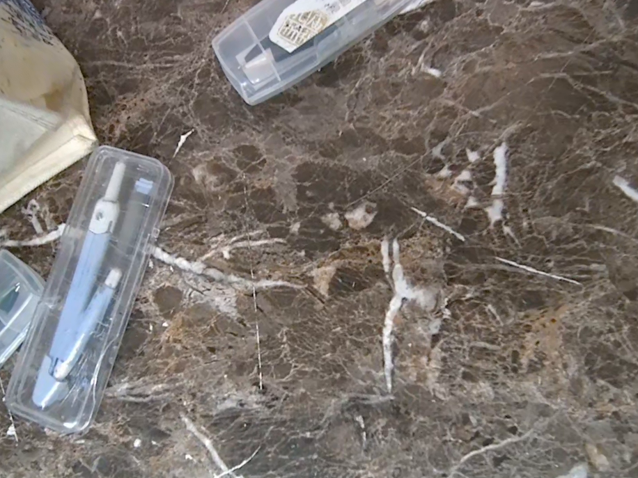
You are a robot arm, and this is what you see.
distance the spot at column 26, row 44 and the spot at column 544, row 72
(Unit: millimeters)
266 mm

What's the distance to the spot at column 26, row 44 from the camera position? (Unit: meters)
0.247 m

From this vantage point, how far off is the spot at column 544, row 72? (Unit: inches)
9.7 in

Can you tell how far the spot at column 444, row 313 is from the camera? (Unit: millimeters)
227 mm

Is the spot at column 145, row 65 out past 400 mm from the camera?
No

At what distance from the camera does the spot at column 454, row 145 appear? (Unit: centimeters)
24.5 cm

